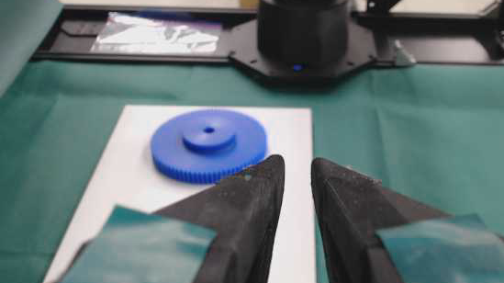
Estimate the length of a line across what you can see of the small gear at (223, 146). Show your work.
Real size ~ 11.2 cm
Edge pixels: (151, 146), (266, 146)
Apparent size = 266 - 151 = 115 px
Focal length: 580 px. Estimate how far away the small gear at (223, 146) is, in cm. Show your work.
Depth = focal length * real size / apparent size = 580 * 11.2 / 115 = 56.5 cm
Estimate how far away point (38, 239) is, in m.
0.478
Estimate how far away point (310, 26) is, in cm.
68.4
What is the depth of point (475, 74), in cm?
73.2
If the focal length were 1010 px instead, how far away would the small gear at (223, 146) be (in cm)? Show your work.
Depth = focal length * real size / apparent size = 1010 * 11.2 / 115 = 98.4 cm
